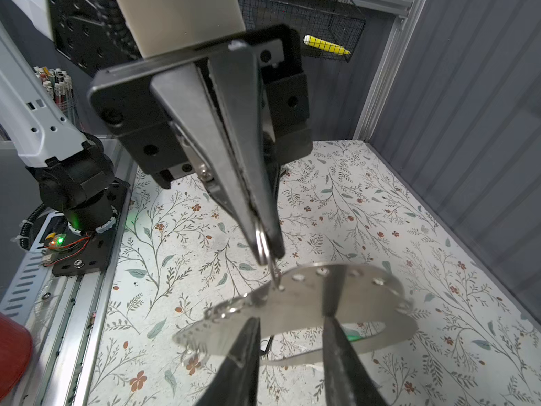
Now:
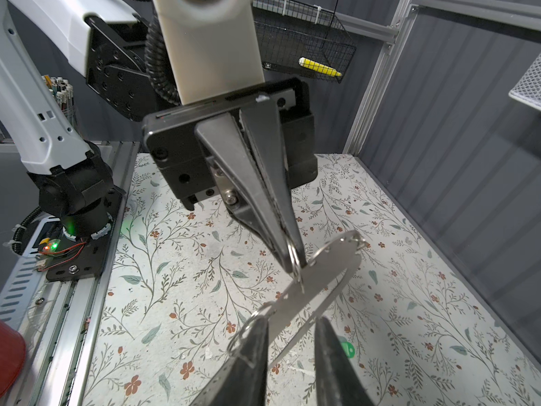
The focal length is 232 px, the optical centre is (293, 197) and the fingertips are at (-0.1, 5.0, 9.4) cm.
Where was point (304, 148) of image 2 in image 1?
[296, 115]
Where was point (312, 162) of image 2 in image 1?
[305, 132]
